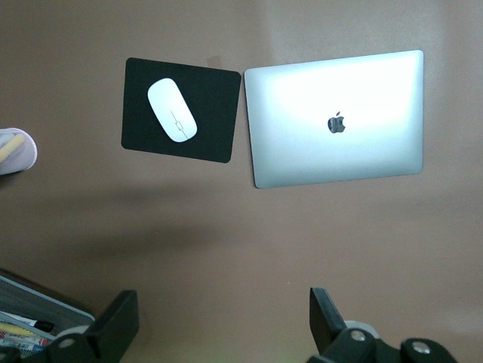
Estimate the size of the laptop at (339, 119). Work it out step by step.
True size: about 30.5 cm
Opposite edges: (249, 128), (422, 111)
Size in pixels = sqrt((422 - 249)^2 + (128 - 111)^2) = 174 px
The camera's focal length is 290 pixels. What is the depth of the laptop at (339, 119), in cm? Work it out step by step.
Depth = focal length * true size / size in pixels = 290 * 30.5 / 174 = 50.8 cm
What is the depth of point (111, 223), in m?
0.574
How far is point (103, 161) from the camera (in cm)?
55.0
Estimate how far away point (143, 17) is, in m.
0.497
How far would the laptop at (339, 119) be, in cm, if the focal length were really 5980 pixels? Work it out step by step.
Depth = focal length * true size / size in pixels = 5980 * 30.5 / 174 = 1048.2 cm
